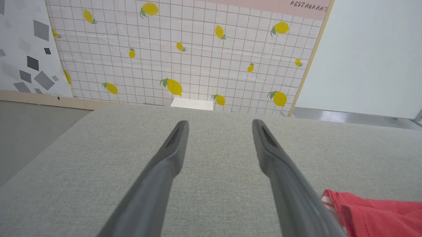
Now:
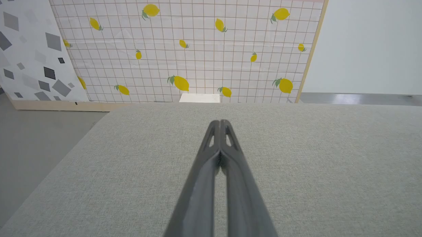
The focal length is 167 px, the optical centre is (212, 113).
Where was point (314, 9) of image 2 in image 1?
[313, 26]
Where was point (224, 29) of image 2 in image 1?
[223, 37]
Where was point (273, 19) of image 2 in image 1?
[273, 32]
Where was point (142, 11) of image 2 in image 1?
[141, 8]
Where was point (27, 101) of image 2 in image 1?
[5, 91]
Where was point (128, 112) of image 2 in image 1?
[114, 113]
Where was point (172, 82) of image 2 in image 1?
[164, 85]
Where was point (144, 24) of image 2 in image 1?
[141, 22]
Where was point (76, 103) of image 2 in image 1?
[58, 98]
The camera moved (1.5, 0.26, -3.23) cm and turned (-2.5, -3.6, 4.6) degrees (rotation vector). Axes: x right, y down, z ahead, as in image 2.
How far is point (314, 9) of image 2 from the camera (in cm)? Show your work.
Same point in image 1: (313, 26)
Lens distortion: small
Corrected for the turn = (313, 26) rotated by (2.5, 3.6, -4.6) degrees = (323, 4)
Parallax in x = 323 - 314 = 9 px, too small to triangulate
Depth by eye ≈ 74.8 cm
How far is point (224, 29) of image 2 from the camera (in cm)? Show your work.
Same point in image 1: (223, 37)
Lens distortion: small
Corrected for the turn = (223, 37) rotated by (2.5, 3.6, -4.6) degrees = (227, 27)
Parallax in x = 227 - 224 = 3 px, too small to triangulate
Depth by eye ≈ 80.0 cm
